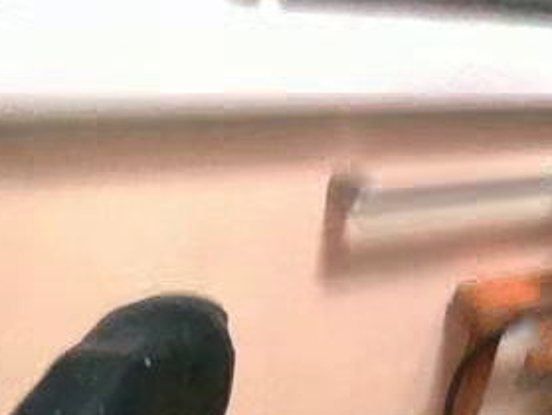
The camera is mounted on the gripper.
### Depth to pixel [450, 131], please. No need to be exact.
47 centimeters or so.

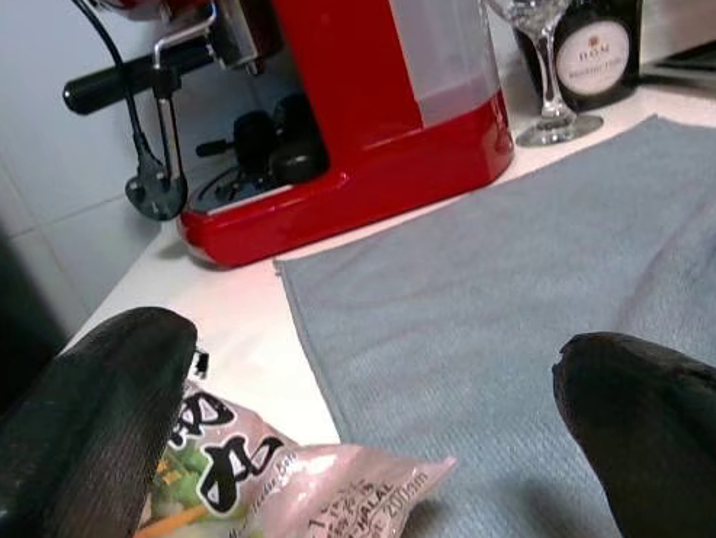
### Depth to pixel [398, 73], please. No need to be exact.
38 centimeters or so.

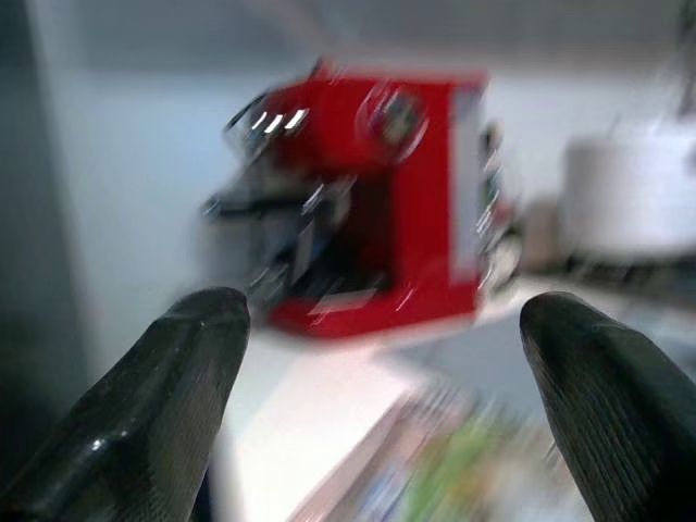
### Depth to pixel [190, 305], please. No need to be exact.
9 centimeters or so.

